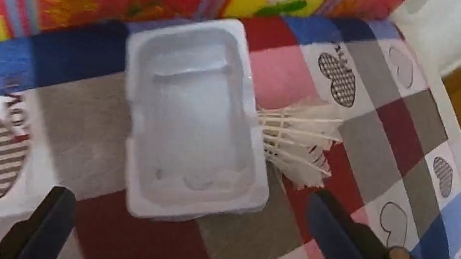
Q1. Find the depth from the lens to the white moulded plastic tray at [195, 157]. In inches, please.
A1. 6.9

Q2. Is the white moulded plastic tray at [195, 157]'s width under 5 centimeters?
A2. no

